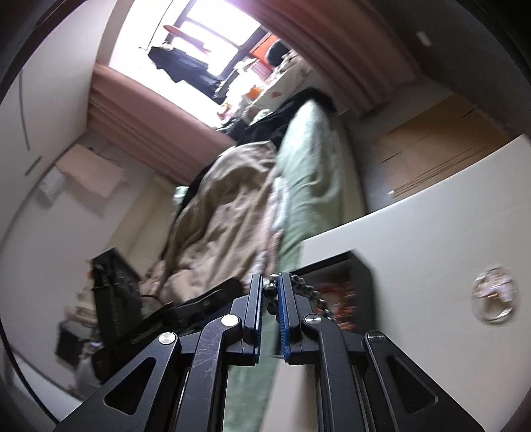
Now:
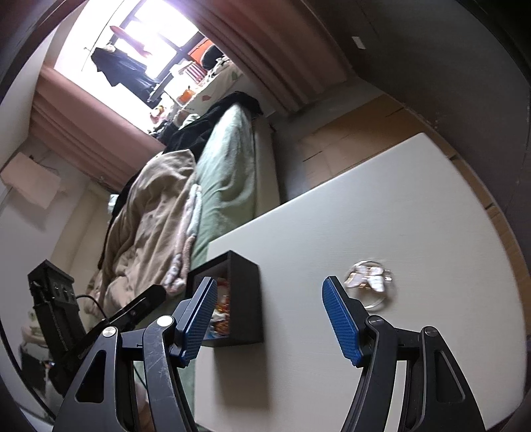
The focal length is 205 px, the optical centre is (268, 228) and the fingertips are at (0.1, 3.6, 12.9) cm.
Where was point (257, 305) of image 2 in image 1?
[374, 314]
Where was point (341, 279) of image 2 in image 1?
[470, 288]
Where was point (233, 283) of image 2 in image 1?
[358, 288]
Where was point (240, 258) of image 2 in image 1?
[361, 258]
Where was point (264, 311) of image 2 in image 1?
[380, 319]
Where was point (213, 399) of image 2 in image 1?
[292, 417]
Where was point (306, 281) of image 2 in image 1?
[430, 288]
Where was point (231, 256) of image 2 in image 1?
[352, 256]
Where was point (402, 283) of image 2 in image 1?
[524, 292]
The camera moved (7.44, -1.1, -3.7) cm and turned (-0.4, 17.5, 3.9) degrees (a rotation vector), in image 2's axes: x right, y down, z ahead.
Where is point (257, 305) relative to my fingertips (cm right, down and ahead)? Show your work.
Match in image 1: (374, 314)
Lens distortion: too large to triangulate
Depth by eye ≈ 25.3 cm
Right of the camera ≈ -1.4 cm
Down from the camera ≈ 9.9 cm
From the fingertips = (right, down, depth) - fingertips = (-1.4, 9.9, 25.3) - (0.1, 3.6, 12.9) = (-1.5, 6.3, 12.4) cm
Is that point where the fingertips would close? no
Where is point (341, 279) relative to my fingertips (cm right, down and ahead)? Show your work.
Match in image 1: (470, 288)
Lens distortion: too large to triangulate
Depth by eye ≈ 20.7 cm
Right of the camera ≈ 7.9 cm
Down from the camera ≈ 5.5 cm
From the fingertips = (right, down, depth) - fingertips = (7.9, 5.5, 20.7) - (0.1, 3.6, 12.9) = (7.8, 1.9, 7.8) cm
Is that point where the fingertips would close? no
